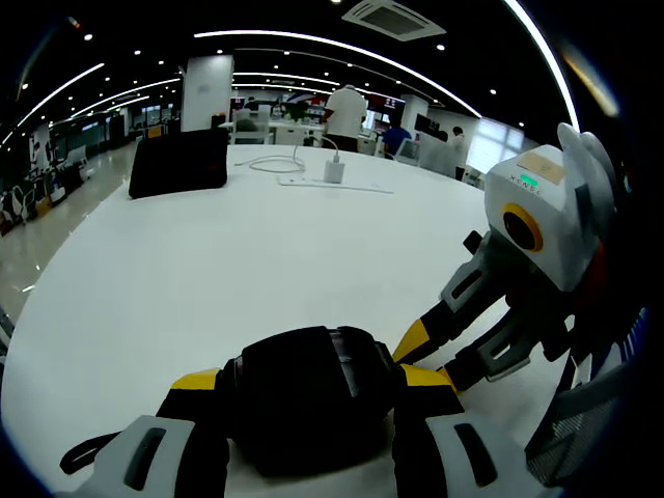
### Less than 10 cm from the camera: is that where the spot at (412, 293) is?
no

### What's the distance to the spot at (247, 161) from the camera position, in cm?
approximately 60.6 cm

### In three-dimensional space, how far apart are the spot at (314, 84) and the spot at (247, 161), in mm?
approximately 5979 mm

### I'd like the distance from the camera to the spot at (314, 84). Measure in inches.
approximately 179.2 in

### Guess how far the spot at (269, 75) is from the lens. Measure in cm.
approximately 418.4 cm

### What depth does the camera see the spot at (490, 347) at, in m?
approximately 0.099 m

